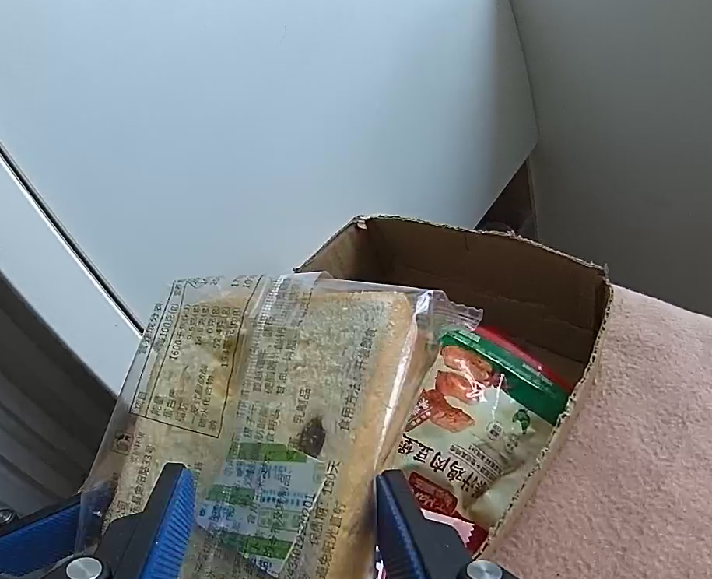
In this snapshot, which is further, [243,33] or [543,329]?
[243,33]

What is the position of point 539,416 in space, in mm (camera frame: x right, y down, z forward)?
(85, 54, 201)

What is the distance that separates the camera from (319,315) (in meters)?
0.120

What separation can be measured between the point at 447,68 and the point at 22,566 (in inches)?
20.47

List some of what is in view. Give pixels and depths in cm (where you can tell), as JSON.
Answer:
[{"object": "red-and-green snack bag", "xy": [476, 426], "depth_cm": 19.5}, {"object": "box", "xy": [569, 364], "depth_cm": 24.0}, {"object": "pink tablecloth", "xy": [702, 528]}]

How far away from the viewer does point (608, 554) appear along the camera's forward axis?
0.165 metres

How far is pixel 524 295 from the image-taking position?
251 millimetres

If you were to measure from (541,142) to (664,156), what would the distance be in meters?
0.196

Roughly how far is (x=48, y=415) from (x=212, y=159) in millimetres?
268

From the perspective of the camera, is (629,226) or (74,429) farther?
(629,226)

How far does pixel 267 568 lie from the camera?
9.4 cm

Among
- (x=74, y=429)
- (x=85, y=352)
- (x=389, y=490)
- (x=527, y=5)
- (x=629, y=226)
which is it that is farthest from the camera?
(x=629, y=226)

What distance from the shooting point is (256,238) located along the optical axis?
32.9 centimetres

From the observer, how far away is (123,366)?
0.261 metres

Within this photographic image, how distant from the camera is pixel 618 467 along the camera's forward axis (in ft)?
0.635

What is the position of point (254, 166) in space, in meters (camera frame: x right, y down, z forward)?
(-0.067, -0.084, 0.314)

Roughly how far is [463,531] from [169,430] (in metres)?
0.125

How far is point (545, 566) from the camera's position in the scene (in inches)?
6.74
